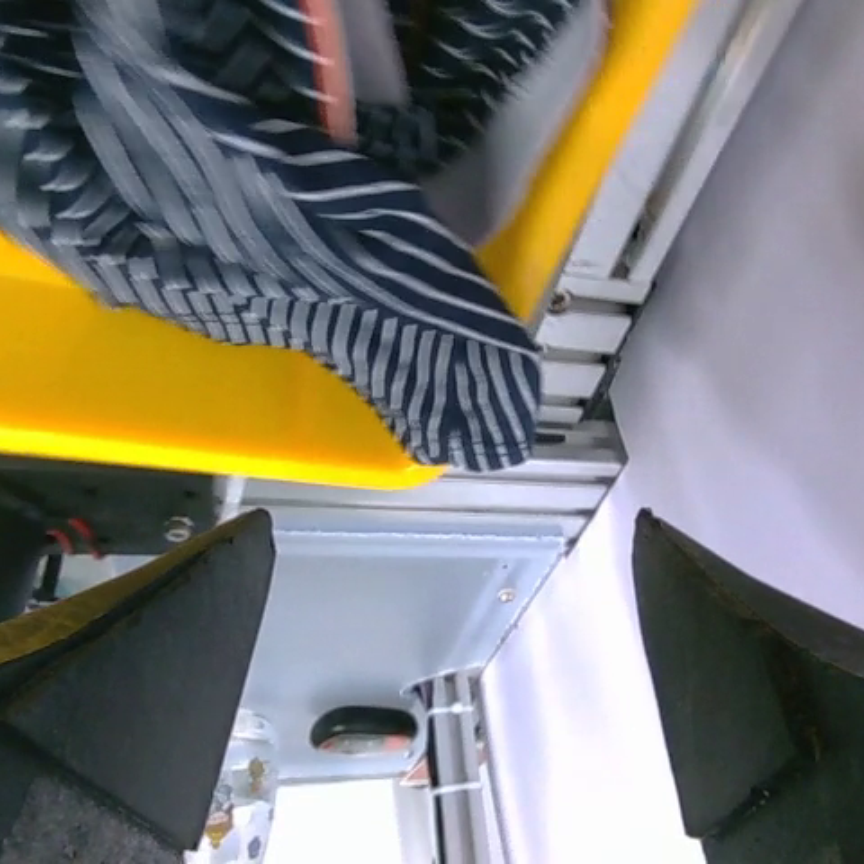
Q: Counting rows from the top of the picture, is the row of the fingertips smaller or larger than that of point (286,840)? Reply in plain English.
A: The row number is smaller for the fingertips.
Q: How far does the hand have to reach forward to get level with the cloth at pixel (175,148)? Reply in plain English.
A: 0.046 metres from the fingertips.
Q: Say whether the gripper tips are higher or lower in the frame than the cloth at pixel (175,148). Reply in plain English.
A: The gripper tips are lower in the frame.
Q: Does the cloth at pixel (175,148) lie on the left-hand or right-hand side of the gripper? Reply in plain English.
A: That's left.
